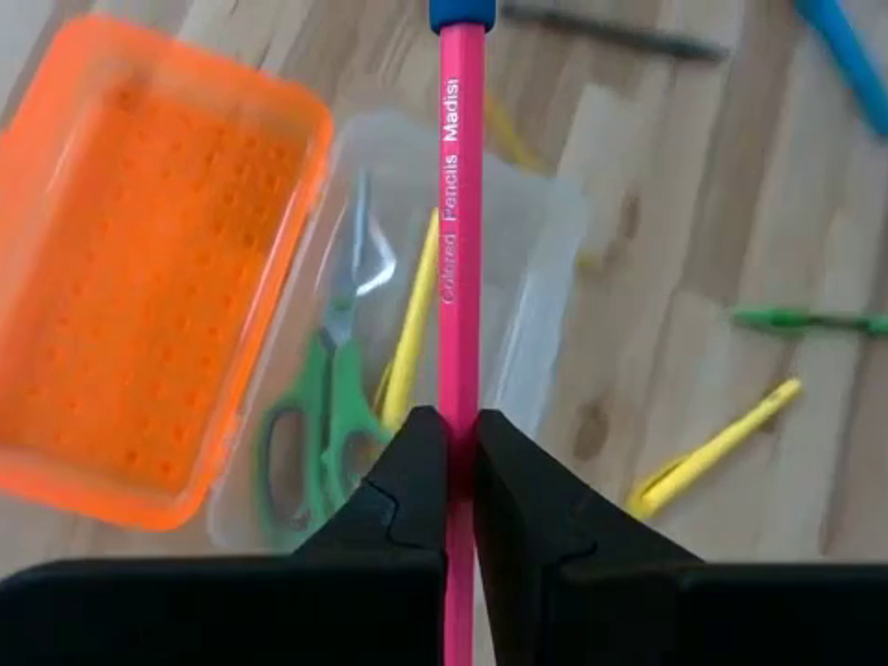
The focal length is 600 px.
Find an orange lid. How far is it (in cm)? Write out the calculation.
Position in the image: (106, 276)
Opposite edges: (31, 498), (187, 47)
Apparent span = √((187 − 31)² + (498 − 47)²) = 477 px
Real span ≈ 21.7 cm
Depth = focal length × real span ÷ apparent span = 600 × 21.7 ÷ 477 = 27.3 cm
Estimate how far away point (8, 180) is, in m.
0.269
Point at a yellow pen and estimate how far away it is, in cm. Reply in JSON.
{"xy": [665, 483], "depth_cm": 32.8}
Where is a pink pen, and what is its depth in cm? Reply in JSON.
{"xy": [459, 148], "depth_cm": 9.3}
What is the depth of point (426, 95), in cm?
34.3
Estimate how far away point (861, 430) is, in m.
0.367
